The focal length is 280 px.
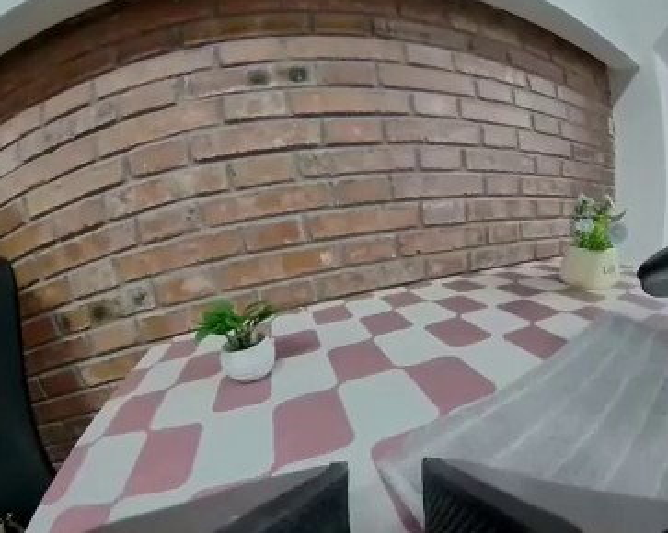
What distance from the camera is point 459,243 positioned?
0.611 m

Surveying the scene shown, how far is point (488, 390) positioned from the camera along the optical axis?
0.205 metres

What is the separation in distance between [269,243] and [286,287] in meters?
0.090

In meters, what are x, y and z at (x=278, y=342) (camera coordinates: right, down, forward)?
(-0.083, 0.110, 0.399)

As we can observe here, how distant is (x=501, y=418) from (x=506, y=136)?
702 mm

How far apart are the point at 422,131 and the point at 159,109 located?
50.7cm

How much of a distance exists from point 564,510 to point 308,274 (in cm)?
53.0

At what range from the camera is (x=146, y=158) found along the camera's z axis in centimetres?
46.9

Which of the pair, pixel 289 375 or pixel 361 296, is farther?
pixel 361 296

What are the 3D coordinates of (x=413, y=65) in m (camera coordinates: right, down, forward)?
(0.151, -0.441, 0.538)

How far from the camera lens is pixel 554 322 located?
0.987ft

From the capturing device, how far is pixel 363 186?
1.814ft

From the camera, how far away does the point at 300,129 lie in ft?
1.694

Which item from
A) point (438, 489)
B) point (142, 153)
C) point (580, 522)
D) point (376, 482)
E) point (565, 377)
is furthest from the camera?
point (142, 153)

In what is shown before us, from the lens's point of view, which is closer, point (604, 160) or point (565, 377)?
point (565, 377)

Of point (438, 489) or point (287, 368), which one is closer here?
point (438, 489)

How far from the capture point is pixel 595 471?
91 millimetres

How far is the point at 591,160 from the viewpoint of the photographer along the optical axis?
0.675 metres

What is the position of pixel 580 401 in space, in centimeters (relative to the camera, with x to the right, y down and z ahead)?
(18.2, 9.4, 14.0)

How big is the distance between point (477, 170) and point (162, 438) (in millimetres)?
739

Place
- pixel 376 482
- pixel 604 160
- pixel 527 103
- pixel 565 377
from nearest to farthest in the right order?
pixel 376 482, pixel 565 377, pixel 527 103, pixel 604 160

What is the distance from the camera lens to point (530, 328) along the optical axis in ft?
0.988

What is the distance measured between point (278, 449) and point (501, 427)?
16.8 centimetres
